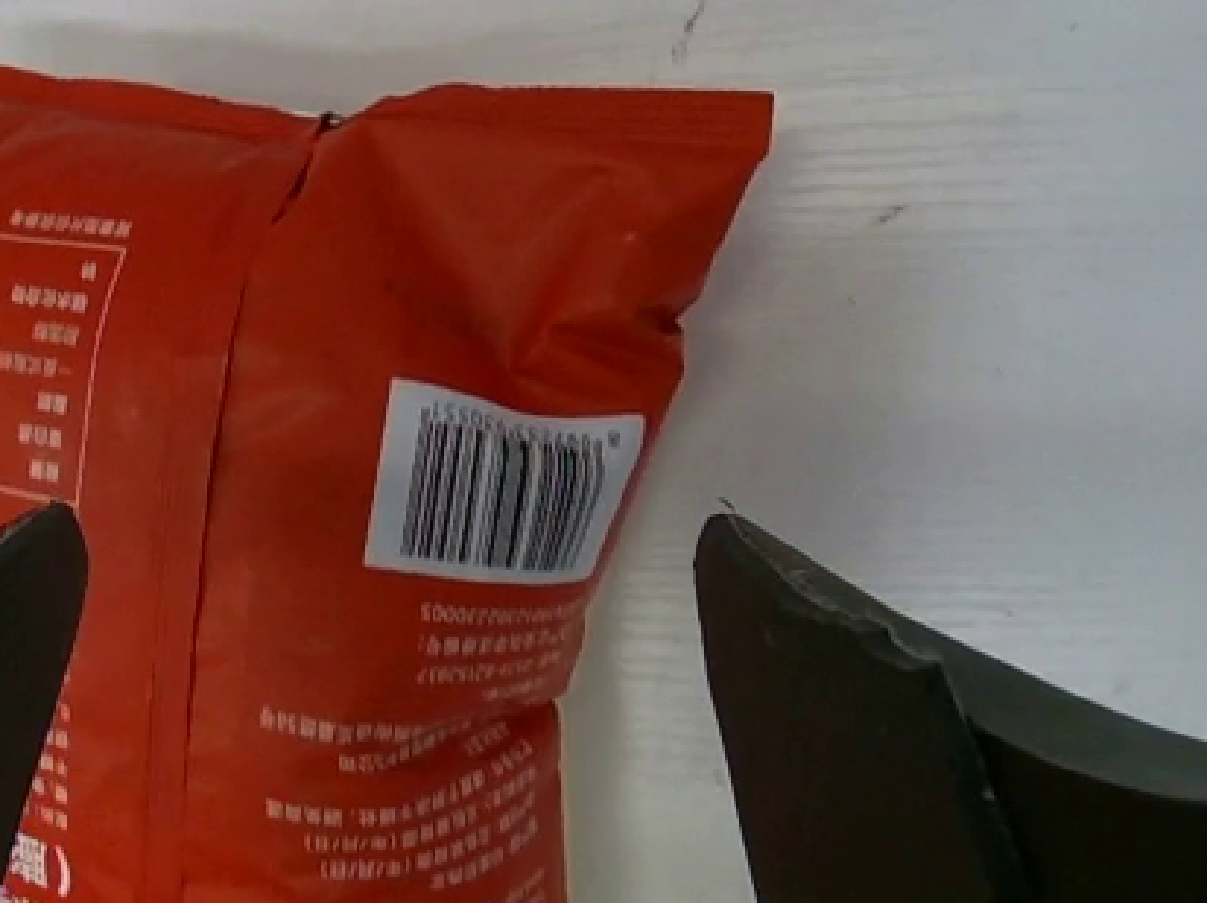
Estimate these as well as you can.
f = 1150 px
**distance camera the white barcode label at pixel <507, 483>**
~20.0 cm

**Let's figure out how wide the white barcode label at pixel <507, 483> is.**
~2.9 cm

